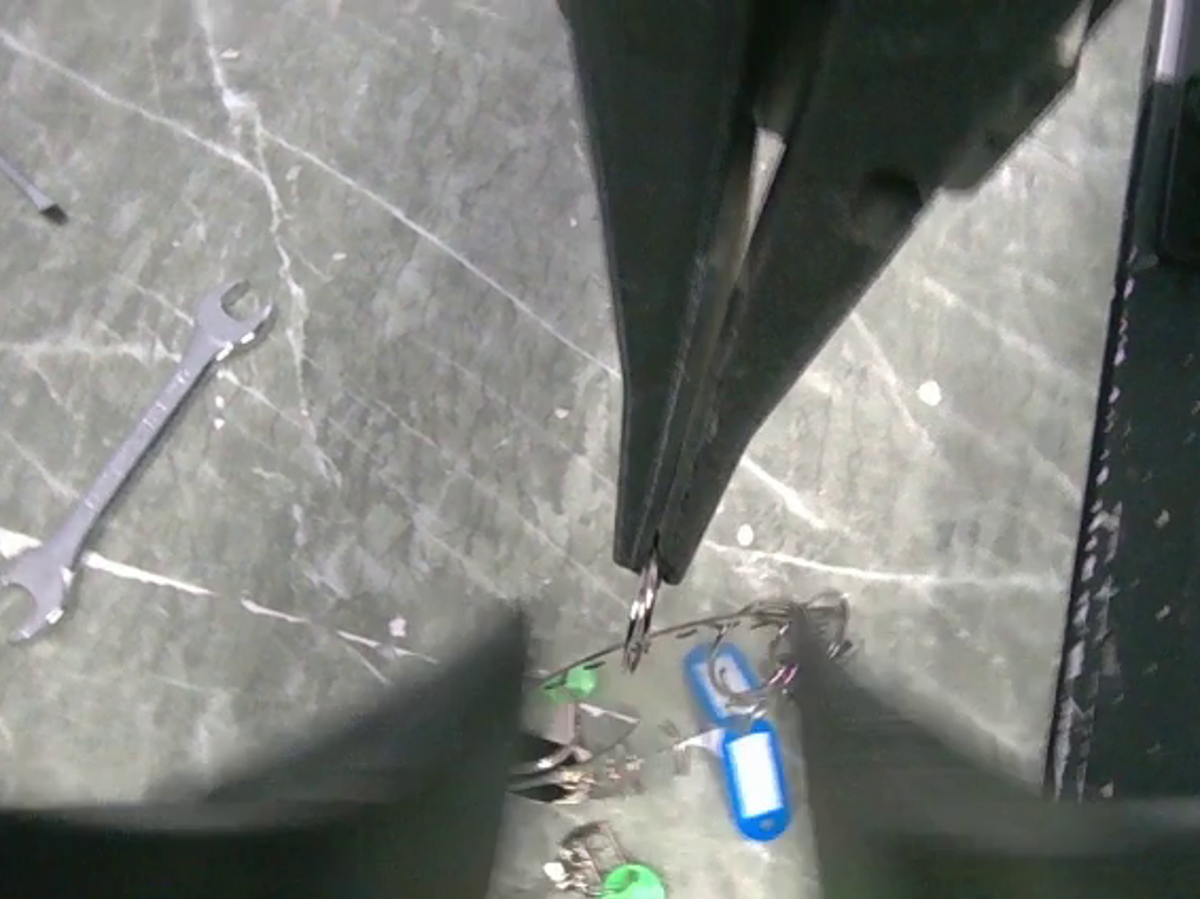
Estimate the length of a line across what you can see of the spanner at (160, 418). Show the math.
Actual size ~ 13.9 cm
Endpoints: (27, 596), (236, 318)
Size in pixels = sqrt((236 - 27)**2 + (596 - 318)**2) = 348 px
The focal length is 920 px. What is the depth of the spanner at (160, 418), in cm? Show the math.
Distance = focal length * actual size / size in pixels = 920 * 13.9 / 348 = 36.7 cm
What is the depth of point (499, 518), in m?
0.374
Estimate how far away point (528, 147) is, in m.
0.441
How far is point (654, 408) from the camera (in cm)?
13.2
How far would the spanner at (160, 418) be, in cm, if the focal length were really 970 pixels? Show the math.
Distance = focal length * actual size / size in pixels = 970 * 13.9 / 348 = 38.7 cm
